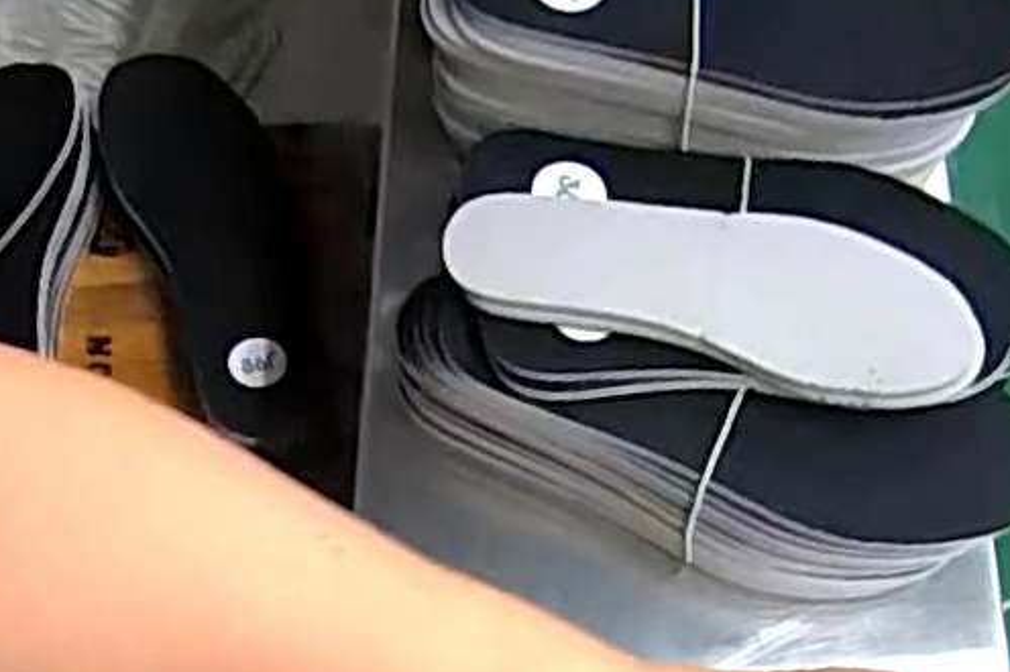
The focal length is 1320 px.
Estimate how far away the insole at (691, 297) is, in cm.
44.9
